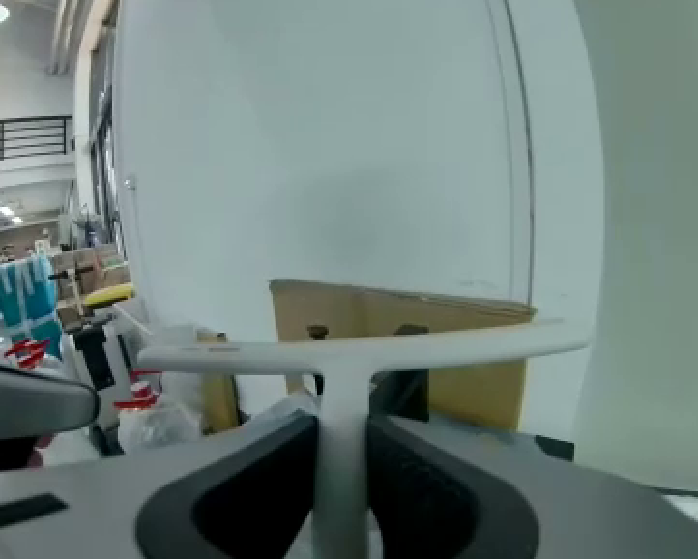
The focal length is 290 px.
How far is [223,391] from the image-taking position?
3.339 ft

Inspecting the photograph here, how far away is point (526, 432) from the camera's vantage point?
404 mm

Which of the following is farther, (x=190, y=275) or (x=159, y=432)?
(x=190, y=275)

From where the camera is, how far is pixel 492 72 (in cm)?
35.8

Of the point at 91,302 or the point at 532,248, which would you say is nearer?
the point at 532,248

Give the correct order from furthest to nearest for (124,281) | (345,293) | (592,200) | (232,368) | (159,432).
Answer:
(124,281) → (159,432) → (345,293) → (592,200) → (232,368)

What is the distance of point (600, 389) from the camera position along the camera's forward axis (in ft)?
1.145

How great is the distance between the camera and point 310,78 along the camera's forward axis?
1.839 ft

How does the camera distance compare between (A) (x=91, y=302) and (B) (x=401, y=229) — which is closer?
(B) (x=401, y=229)

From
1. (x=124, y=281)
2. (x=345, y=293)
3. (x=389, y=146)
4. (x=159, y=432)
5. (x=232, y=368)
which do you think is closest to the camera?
(x=232, y=368)

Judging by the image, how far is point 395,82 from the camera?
45.4 cm

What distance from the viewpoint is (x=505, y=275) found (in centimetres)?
41.5

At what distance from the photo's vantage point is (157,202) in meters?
1.242

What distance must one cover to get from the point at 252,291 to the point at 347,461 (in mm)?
793

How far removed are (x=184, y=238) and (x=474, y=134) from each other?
3.634ft

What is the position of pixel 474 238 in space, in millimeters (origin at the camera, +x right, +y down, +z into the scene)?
(197, -64, 434)

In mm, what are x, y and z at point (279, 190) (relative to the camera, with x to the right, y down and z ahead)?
(-170, -217, 685)

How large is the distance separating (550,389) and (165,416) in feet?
3.185

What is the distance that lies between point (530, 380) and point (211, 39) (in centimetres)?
127.2

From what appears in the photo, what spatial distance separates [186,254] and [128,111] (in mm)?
1265

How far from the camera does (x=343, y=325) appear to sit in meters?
0.611

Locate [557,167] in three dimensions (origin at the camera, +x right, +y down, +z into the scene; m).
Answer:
(0.276, -0.148, 0.323)

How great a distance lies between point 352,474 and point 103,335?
4.321 feet
